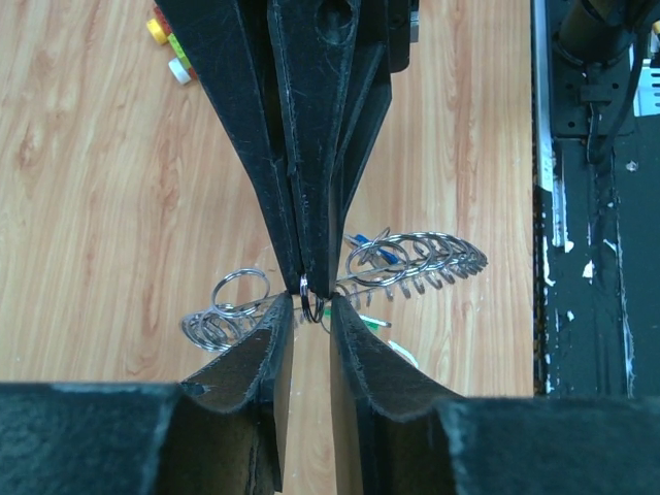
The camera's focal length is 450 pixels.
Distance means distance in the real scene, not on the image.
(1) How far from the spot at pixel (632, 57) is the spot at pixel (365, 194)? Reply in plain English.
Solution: A straight line from the spot at pixel (365, 194) to the spot at pixel (632, 57) would be 28.7 cm long.
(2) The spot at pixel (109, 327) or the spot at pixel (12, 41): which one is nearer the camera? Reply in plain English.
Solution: Depth-wise, of the spot at pixel (109, 327) and the spot at pixel (12, 41), the nearer is the spot at pixel (109, 327).
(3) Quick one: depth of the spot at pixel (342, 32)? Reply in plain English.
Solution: The photo places the spot at pixel (342, 32) at a depth of 10.0 cm.
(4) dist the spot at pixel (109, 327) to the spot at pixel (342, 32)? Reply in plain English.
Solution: A straight line from the spot at pixel (109, 327) to the spot at pixel (342, 32) would be 43.2 cm long.
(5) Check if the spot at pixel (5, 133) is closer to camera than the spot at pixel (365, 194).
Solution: no
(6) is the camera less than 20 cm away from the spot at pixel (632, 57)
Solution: no
